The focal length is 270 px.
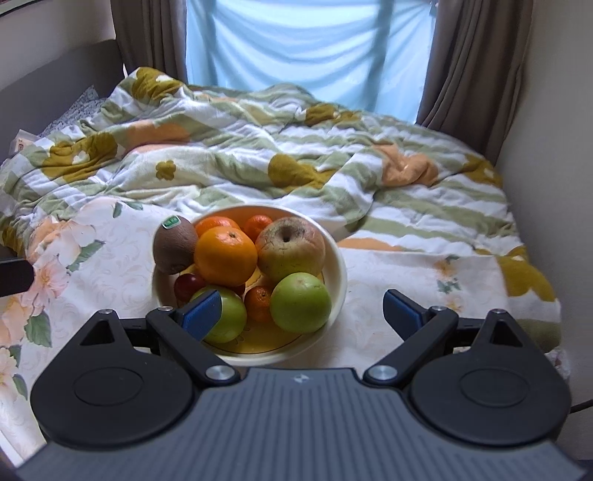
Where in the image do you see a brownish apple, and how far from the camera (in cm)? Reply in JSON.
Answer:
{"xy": [291, 248], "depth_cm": 24.8}

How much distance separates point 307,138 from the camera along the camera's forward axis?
0.918m

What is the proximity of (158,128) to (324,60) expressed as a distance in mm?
885

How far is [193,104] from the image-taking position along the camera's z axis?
804 mm

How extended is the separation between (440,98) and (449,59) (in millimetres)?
204

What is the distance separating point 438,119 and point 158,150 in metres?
1.174

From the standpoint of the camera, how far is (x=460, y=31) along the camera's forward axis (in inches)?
31.08

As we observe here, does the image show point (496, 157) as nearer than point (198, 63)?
Yes

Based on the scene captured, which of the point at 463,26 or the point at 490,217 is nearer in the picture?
the point at 490,217

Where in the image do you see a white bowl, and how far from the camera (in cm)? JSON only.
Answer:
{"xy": [338, 266], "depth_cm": 27.5}

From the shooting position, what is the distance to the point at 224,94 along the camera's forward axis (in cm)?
115.8

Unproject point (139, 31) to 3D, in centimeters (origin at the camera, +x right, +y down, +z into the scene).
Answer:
(-86.1, -105.4, 100.8)

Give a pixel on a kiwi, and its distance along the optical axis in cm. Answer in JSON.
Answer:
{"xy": [174, 246], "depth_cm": 23.8}

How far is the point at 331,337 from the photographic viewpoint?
25.4 cm

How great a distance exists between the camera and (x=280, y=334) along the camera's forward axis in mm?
241

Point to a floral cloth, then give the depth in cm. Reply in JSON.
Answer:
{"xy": [92, 259], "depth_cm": 29.1}

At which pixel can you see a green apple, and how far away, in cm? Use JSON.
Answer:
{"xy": [300, 301], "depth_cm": 21.5}

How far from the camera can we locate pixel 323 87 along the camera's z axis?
4.251ft

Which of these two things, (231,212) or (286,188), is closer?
(231,212)

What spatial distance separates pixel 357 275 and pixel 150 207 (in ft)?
1.043

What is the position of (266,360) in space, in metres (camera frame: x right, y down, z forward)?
(-0.027, 0.107, 0.203)

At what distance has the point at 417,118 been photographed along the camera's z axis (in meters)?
1.234
